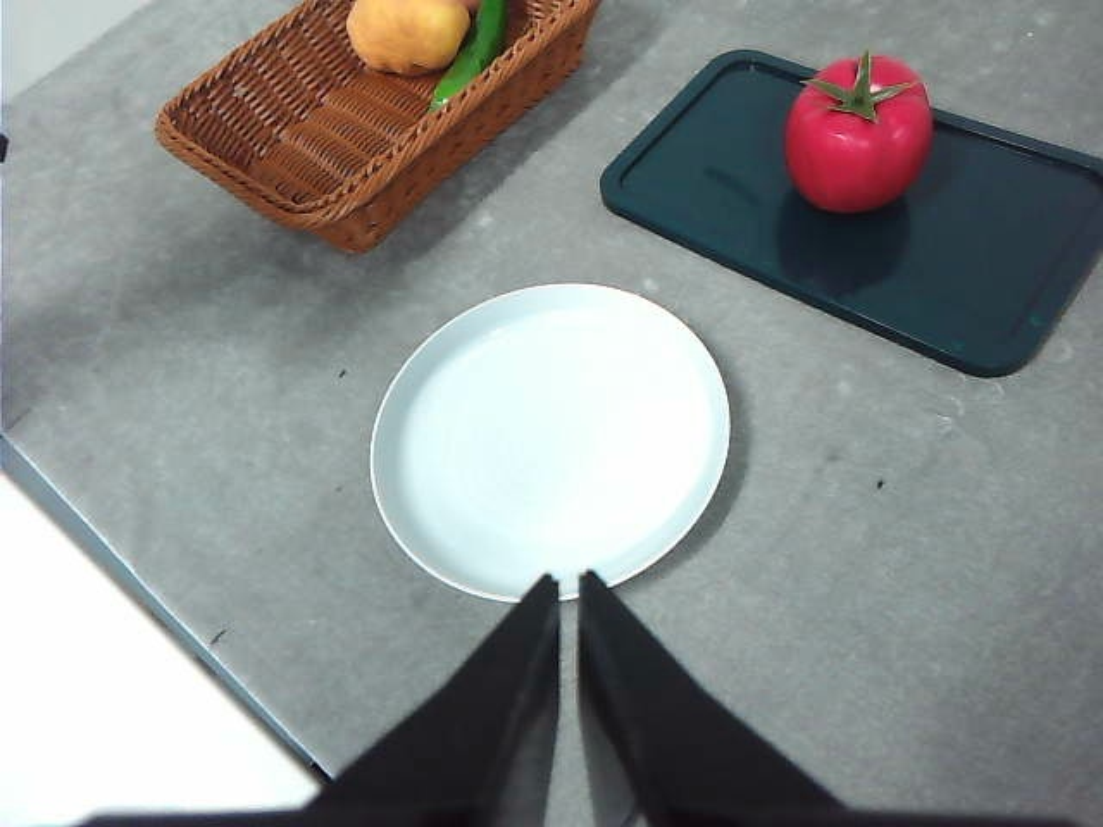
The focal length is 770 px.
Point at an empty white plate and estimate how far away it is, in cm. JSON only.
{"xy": [548, 433], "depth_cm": 40.9}
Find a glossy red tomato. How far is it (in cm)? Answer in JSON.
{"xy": [857, 135], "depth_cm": 39.7}
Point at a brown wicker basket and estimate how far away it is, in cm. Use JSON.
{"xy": [347, 140], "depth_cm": 56.6}
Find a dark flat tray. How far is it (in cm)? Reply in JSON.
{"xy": [967, 240], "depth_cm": 42.2}
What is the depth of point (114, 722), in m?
0.378
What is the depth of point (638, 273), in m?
0.461
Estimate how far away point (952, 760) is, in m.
0.305
